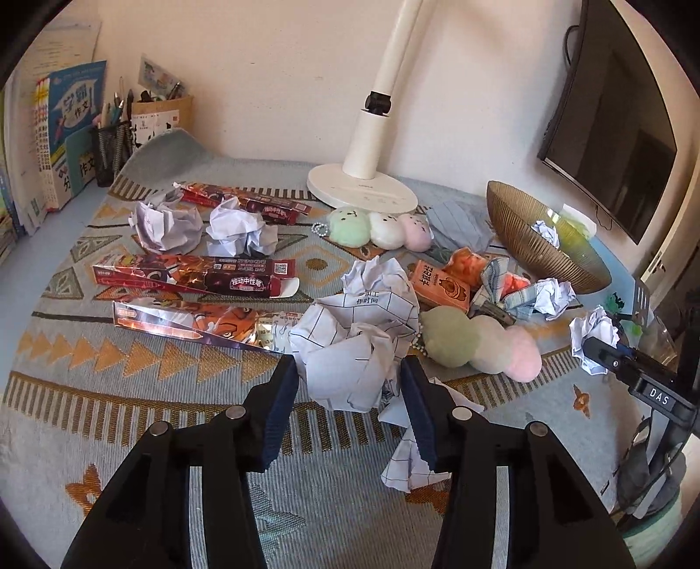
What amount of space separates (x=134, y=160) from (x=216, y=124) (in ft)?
0.486

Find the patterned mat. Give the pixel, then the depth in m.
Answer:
(131, 394), 0.113 m

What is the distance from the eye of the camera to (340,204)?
301mm

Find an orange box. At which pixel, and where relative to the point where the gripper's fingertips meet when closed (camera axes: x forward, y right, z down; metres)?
(440, 287), offset (0.087, 0.079, -0.039)

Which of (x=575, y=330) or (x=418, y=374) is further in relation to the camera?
(x=575, y=330)

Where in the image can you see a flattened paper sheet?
(416, 460)

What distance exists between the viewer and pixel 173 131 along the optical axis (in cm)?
24.2

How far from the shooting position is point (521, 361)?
17.2 centimetres

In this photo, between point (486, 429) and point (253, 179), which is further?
point (253, 179)

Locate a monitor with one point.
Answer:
(621, 145)

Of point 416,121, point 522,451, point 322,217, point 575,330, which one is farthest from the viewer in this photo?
point 416,121

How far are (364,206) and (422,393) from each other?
0.251 metres

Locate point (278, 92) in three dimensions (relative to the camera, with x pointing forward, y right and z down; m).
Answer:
(0.312, -0.104, -0.301)

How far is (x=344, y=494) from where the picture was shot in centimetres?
11.0

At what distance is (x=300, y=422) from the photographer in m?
0.135

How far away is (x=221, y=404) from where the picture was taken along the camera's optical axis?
130mm

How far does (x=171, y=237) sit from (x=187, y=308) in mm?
74

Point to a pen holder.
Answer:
(110, 149)

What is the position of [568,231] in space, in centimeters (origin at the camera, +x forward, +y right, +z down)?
(39.4, 44.6, -12.3)

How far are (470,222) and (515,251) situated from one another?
14.5 centimetres

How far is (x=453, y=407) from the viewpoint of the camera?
8.0cm

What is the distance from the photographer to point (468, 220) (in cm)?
23.1

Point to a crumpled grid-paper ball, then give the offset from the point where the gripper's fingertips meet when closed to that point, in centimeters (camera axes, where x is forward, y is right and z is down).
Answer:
(350, 350), offset (-2.5, 0.2, -1.2)
